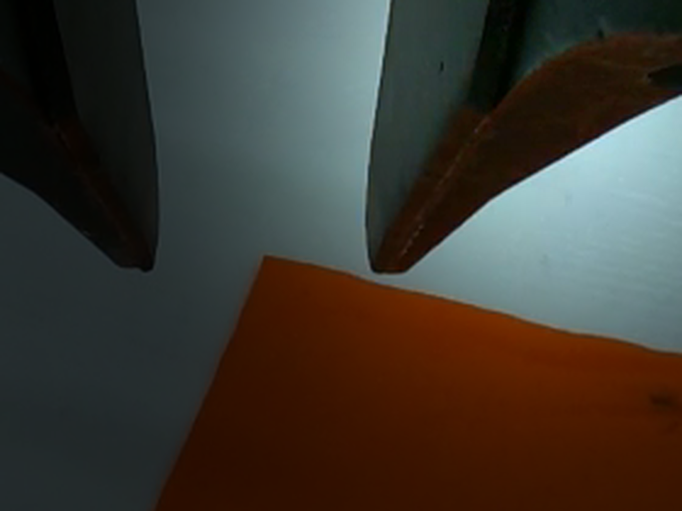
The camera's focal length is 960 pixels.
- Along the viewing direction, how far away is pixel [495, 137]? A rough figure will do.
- approximately 4 inches
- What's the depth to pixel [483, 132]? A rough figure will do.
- approximately 4 inches
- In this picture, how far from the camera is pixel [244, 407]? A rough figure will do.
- approximately 9 inches
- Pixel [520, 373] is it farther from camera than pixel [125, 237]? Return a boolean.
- true
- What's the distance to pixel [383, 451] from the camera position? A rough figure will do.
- approximately 9 inches
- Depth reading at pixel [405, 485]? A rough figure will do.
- approximately 9 inches
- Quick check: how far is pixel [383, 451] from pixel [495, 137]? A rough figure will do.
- approximately 6 inches
